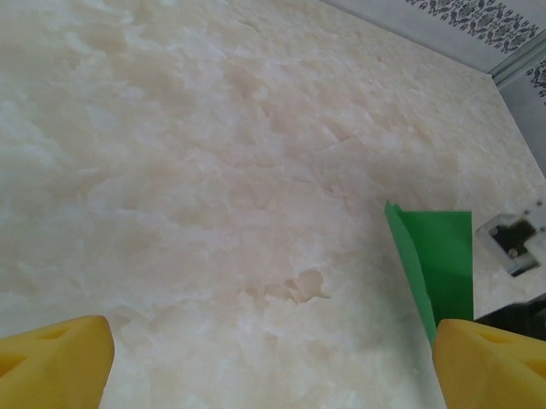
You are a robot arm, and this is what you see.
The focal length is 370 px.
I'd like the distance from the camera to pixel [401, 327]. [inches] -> Estimated at 13.5 in.
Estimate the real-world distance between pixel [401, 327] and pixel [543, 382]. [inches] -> Approximately 11.9 in.
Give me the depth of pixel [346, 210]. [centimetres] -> Looks like 37.5 cm.
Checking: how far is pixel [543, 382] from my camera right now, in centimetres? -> Depth: 6.3 cm.
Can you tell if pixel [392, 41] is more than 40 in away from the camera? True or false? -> False
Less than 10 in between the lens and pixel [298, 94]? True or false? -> False
